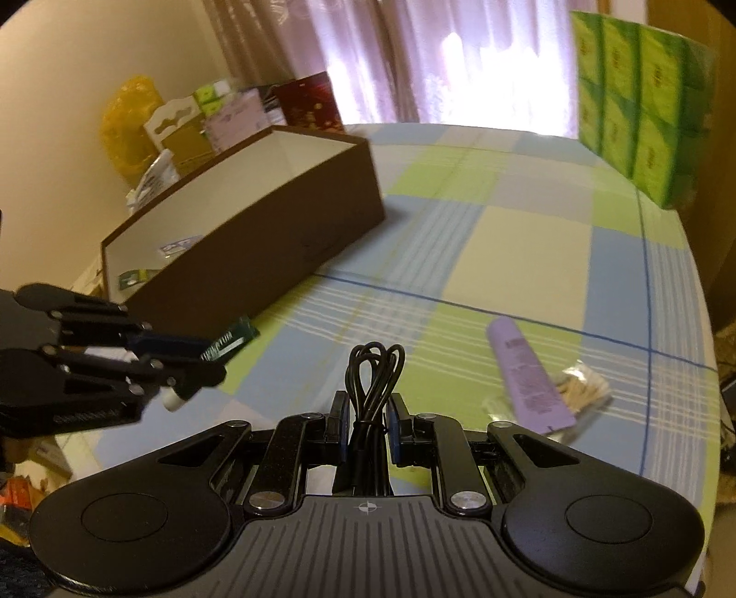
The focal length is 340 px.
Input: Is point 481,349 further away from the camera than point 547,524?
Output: yes
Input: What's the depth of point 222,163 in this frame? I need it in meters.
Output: 0.48
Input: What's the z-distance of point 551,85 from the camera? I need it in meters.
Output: 1.00
